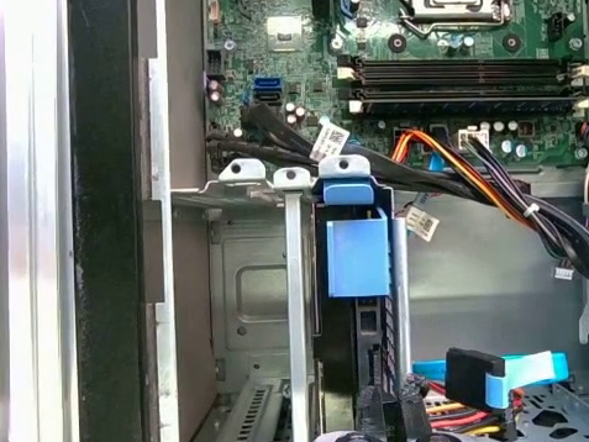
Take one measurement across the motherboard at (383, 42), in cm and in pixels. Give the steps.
Actual span ≈ 24.4 cm
Endpoints: (205, 42), (583, 42)
Span in the image = 583 − 205 = 378 px
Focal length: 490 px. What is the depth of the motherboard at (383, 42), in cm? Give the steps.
Depth = focal length × actual span / span in the image = 490 × 24.4 / 378 = 31.6 cm
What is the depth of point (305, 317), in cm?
17.0
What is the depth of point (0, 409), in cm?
31.1
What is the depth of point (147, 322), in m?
0.148
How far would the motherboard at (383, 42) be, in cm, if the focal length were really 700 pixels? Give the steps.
Depth = focal length × actual span / span in the image = 700 × 24.4 / 378 = 45.2 cm
